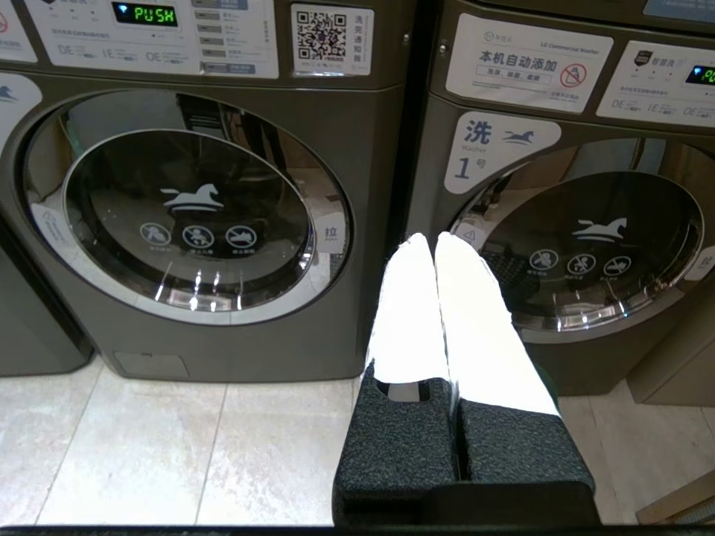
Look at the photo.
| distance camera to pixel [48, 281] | 42.1 in |
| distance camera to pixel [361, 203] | 33.1 in |
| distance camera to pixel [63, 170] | 30.3 in |
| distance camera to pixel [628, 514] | 46.0 in |
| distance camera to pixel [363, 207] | 33.3 in |
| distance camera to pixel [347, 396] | 50.6 in |
